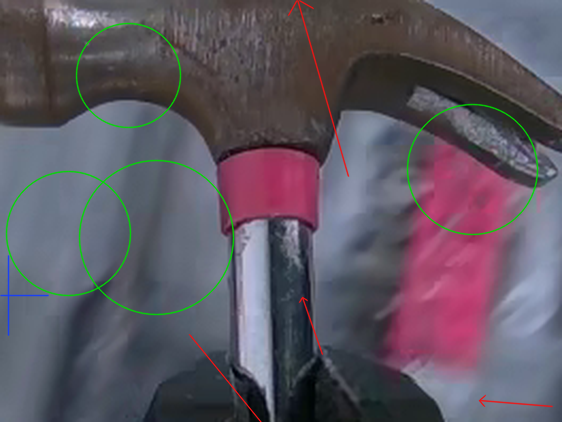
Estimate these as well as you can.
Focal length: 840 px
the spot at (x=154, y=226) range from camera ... 0.152 m
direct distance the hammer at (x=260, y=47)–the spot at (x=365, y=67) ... 0.013 m
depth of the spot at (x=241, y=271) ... 0.098 m
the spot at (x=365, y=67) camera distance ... 0.105 m
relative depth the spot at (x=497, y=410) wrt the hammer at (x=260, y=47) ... 0.061 m
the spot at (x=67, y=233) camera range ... 0.147 m
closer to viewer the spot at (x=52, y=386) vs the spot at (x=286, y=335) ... the spot at (x=286, y=335)
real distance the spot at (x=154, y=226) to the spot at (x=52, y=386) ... 0.034 m
